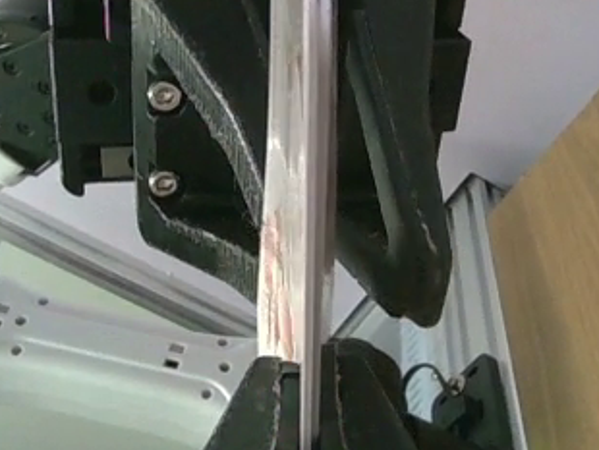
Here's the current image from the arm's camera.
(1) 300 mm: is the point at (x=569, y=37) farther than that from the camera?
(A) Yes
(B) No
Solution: (A)
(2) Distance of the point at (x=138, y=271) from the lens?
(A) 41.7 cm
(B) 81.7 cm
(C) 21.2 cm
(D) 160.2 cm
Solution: (B)
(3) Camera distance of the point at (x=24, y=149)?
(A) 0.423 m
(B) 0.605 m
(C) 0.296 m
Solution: (C)
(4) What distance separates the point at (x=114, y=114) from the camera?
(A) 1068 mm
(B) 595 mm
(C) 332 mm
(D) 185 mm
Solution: (D)
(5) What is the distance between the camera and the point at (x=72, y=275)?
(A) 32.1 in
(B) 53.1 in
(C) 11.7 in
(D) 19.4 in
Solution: (A)
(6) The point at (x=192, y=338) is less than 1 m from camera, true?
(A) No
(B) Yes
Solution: (B)
